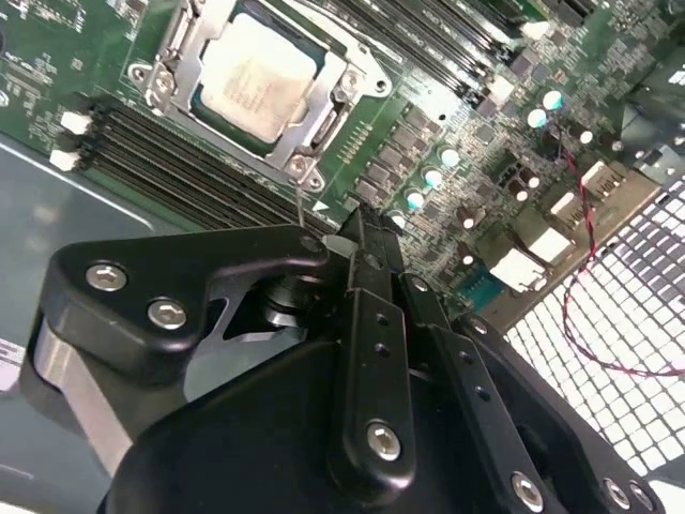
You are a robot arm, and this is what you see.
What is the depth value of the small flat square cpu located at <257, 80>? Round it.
18 cm
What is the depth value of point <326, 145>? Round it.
20 cm
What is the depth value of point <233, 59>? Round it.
18 cm
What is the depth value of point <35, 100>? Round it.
20 cm
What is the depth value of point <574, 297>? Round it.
19 cm
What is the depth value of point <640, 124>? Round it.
19 cm
